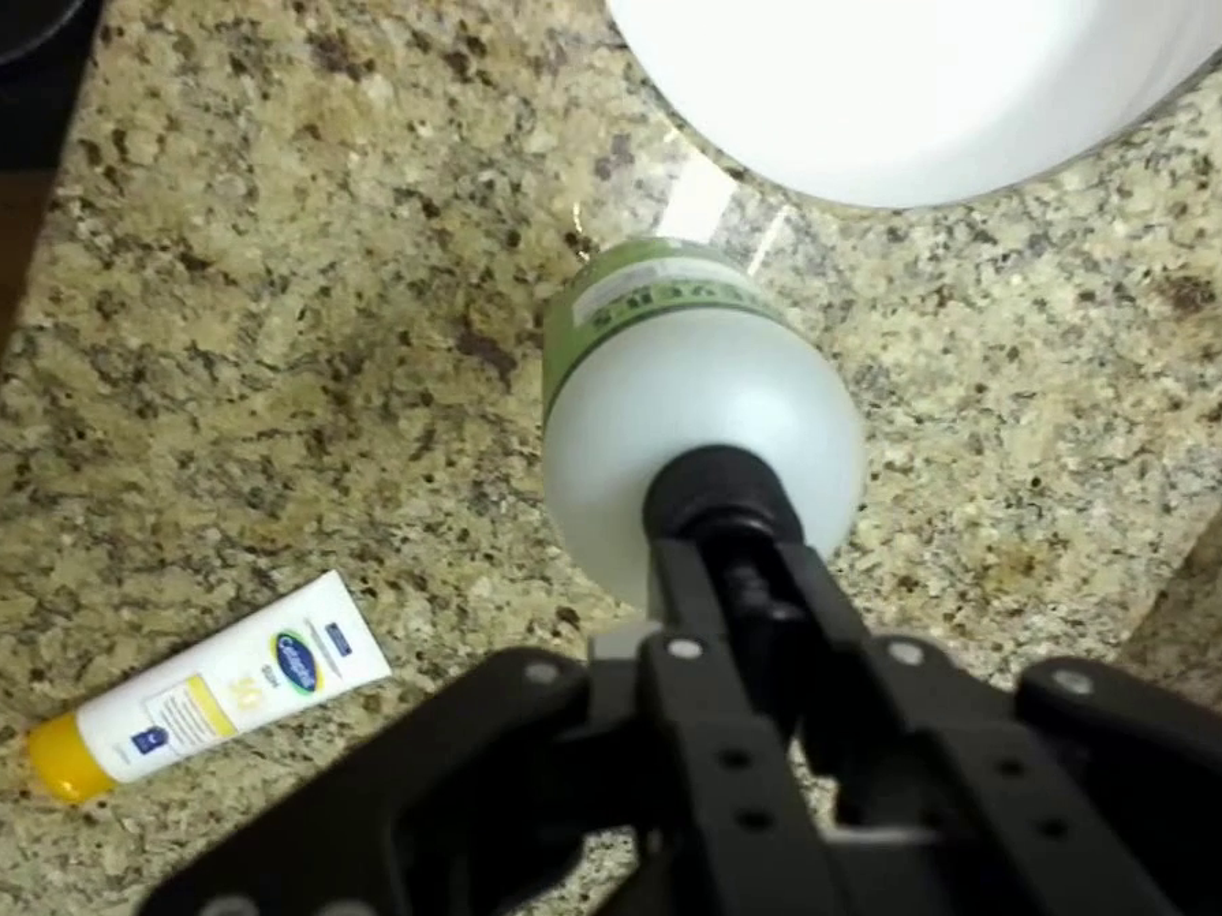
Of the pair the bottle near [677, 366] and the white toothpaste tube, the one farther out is the white toothpaste tube.
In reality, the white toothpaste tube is 0.046 metres wide.
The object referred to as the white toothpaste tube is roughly 0.166 metres long.
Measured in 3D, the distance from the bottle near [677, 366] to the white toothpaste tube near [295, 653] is 0.335 metres.
